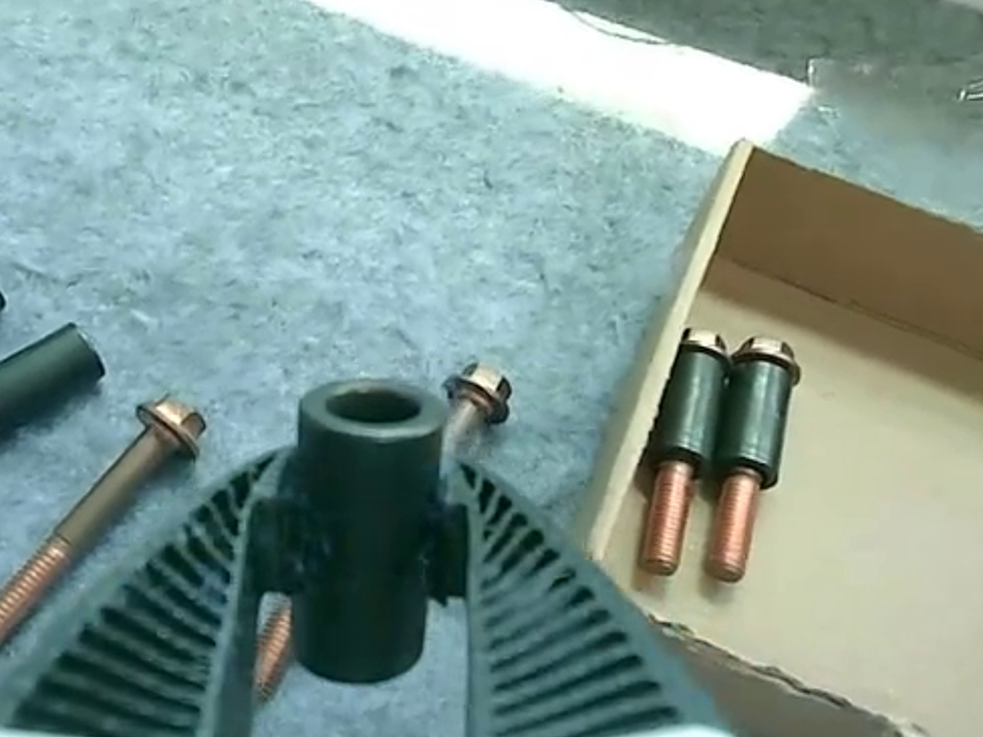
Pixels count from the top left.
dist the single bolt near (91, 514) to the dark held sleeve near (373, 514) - 0.15 m
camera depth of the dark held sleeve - 0.11 m
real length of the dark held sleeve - 0.04 m
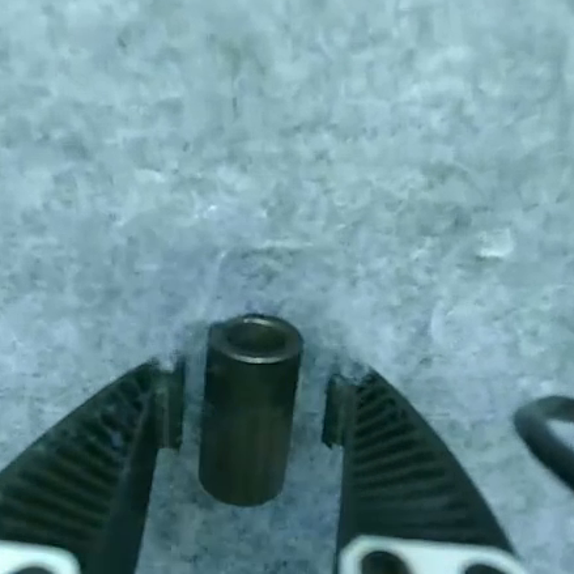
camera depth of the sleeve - 0.11 m
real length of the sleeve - 0.04 m
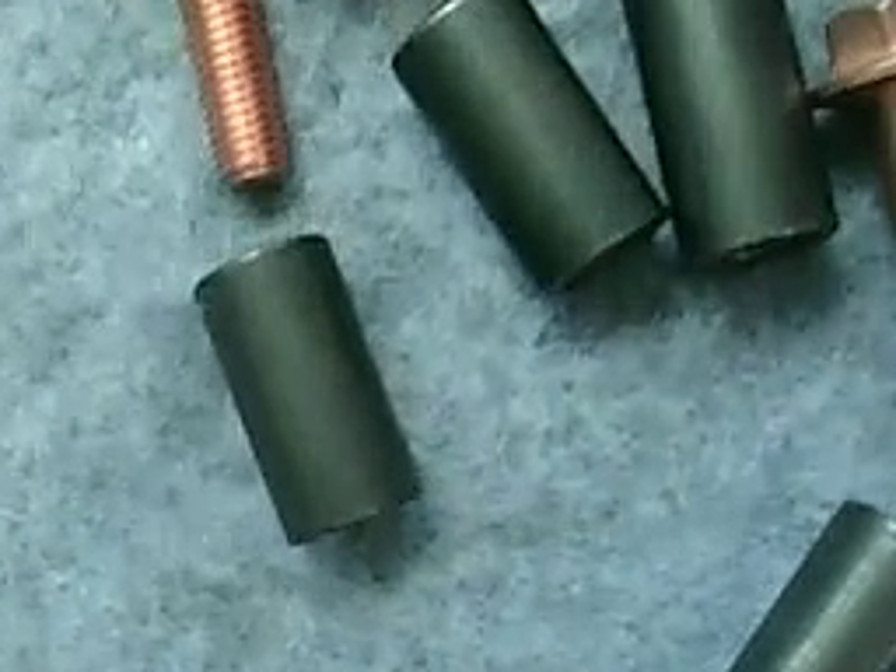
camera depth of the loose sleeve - 0.19 m
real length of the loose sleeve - 0.03 m
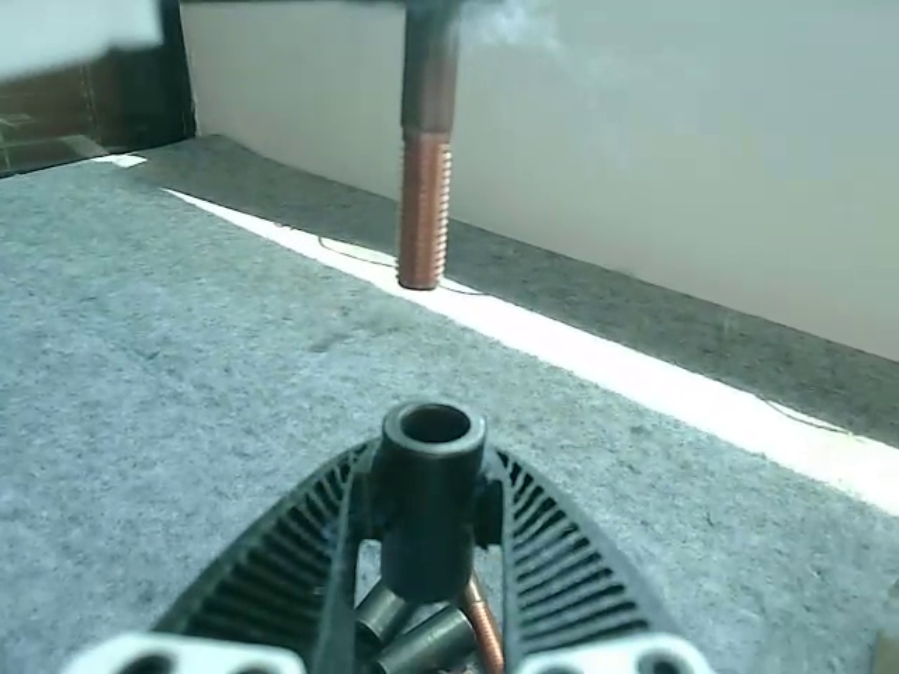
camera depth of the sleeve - 0.11 m
